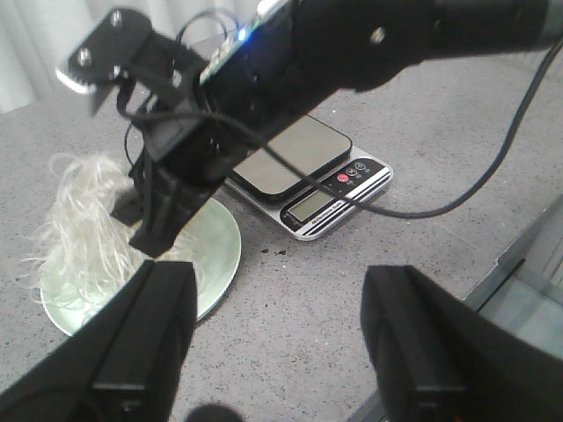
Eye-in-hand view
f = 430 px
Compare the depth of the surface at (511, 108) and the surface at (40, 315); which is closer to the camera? The surface at (40, 315)
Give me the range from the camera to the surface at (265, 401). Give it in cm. 32.5 cm
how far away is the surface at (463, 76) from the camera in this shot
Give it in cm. 66.2 cm
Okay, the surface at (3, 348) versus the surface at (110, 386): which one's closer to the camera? The surface at (110, 386)
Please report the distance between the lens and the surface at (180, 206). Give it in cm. 29.3 cm
